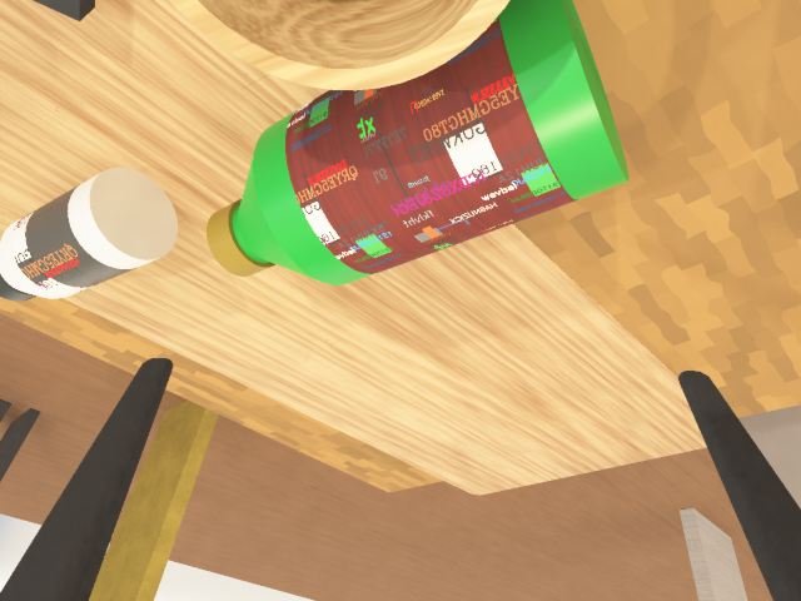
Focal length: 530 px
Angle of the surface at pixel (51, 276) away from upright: 88°
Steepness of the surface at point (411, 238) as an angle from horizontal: 12°
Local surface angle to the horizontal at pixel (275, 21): 89°
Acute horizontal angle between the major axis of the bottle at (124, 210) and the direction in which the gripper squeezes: 32°
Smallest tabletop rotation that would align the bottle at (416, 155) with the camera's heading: 52°
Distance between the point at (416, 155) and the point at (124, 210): 14.7cm
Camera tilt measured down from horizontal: 38°
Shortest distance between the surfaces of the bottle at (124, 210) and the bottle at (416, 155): 3.9cm
